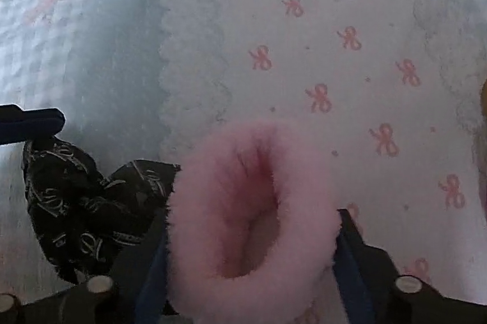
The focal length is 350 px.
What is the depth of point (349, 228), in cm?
10.3
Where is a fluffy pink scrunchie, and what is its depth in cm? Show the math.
Location: (223, 191)
Edges: (169, 228), (339, 228)
Apparent size = 339 - 169 = 170 px
Physical size ≈ 5.3 cm
Depth = focal length × physical size / apparent size = 350 × 5.3 / 170 = 10.9 cm
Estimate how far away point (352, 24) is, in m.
0.173
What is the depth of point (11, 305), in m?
0.063
